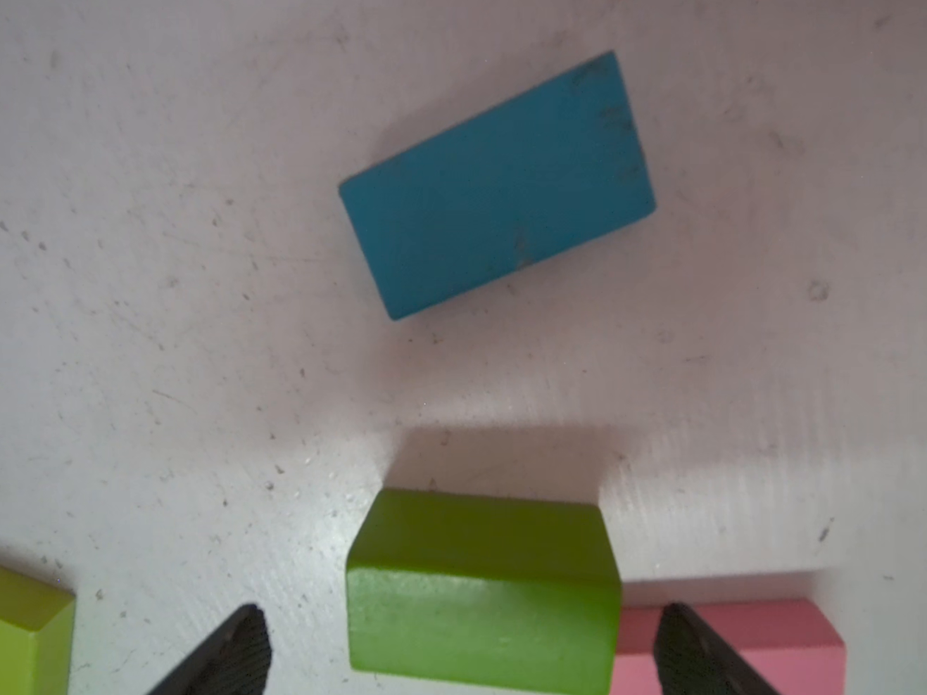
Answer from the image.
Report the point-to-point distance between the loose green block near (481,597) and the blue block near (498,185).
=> 0.084 m.
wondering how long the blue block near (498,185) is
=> 0.060 m.
